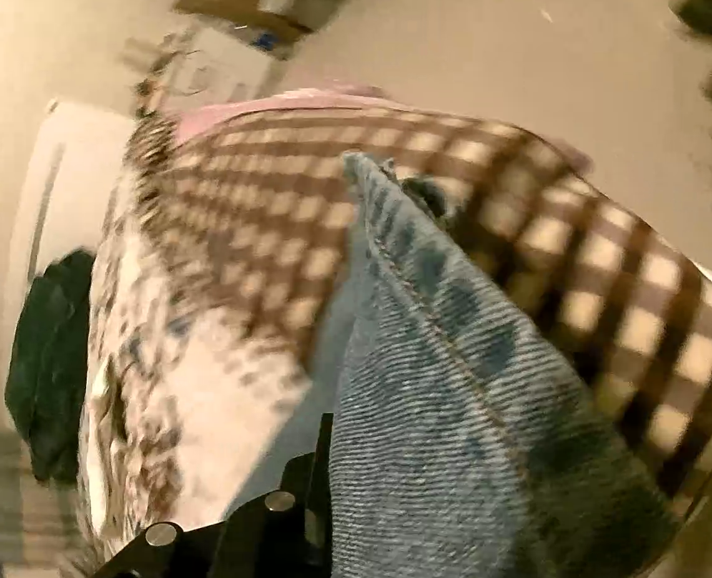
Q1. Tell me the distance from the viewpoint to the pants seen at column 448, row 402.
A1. I'd say 6.8 cm.

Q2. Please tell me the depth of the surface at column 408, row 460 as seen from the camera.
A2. I'd estimate 6.7 cm.

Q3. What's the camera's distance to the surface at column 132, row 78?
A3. 135.2 cm or so.

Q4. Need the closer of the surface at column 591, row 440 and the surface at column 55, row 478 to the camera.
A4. I'd say the surface at column 591, row 440.

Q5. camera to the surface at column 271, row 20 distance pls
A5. Maybe 131.2 cm.

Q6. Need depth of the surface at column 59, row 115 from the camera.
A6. About 116.2 cm from the camera.

